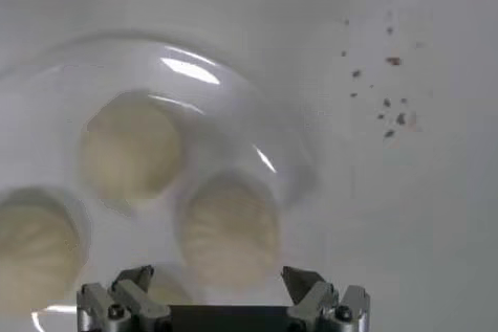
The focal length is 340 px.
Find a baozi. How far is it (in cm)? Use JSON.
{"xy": [230, 230], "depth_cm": 28.6}
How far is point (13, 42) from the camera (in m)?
0.278
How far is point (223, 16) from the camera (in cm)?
29.6
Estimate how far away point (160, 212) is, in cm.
28.2
